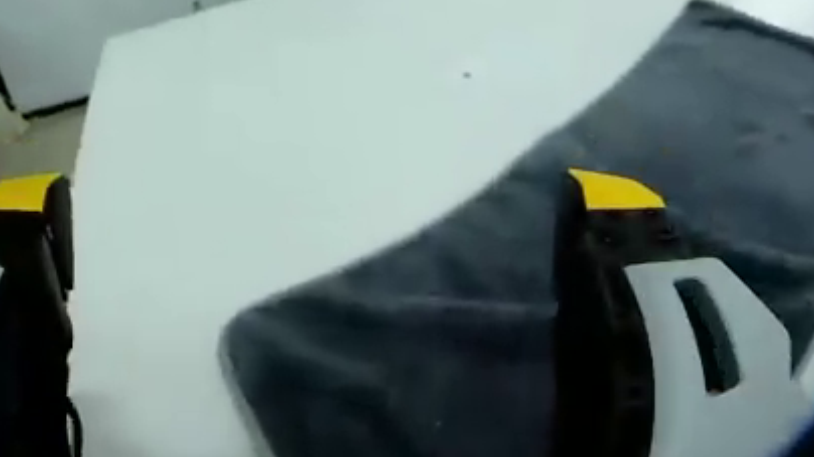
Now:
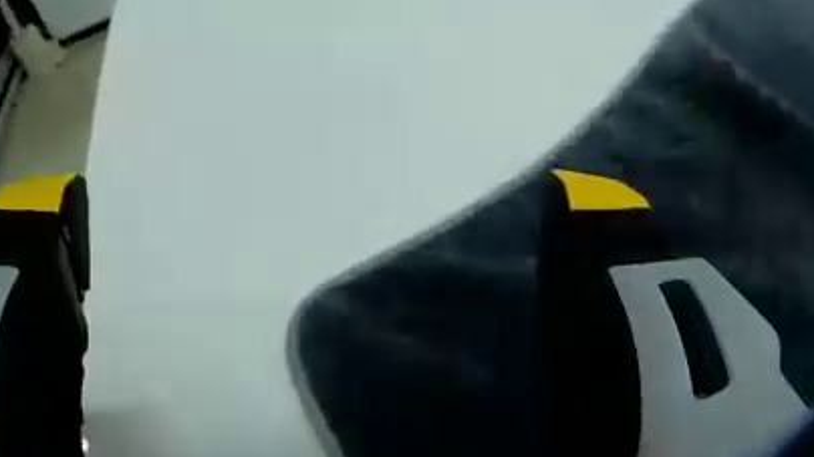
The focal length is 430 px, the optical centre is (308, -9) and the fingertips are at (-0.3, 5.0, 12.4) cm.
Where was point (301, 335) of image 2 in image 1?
[232, 347]
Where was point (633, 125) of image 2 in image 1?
[497, 211]
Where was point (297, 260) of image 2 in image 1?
[234, 292]
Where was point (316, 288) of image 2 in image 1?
[245, 308]
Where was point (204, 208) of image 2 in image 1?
[166, 253]
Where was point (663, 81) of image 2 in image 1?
[530, 179]
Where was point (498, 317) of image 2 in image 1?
[405, 343]
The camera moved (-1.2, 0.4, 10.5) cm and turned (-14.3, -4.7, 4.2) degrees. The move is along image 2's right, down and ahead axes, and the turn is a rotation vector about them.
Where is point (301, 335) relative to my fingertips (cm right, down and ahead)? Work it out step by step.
Same point in image 1: (232, 347)
Lens distortion: too large to triangulate
Depth by eye ≈ 16.3 cm
Right of the camera ≈ -0.4 cm
Down from the camera ≈ 17.1 cm
From the fingertips = (right, down, depth) − fingertips = (-0.4, 17.1, 16.3) − (-0.3, 5.0, 12.4) = (-0.1, 12.1, 3.9) cm
Between the fingers? no
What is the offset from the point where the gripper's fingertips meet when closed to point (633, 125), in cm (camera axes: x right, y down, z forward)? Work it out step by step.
Same point in image 1: (497, 211)
Lens distortion: too large to triangulate
Depth by eye ≈ 19.3 cm
Right of the camera ≈ 19.5 cm
Down from the camera ≈ 8.0 cm
From the fingertips = (right, down, depth) − fingertips = (19.5, 8.0, 19.3) − (-0.3, 5.0, 12.4) = (19.8, 3.0, 6.9) cm
Between the fingers? no
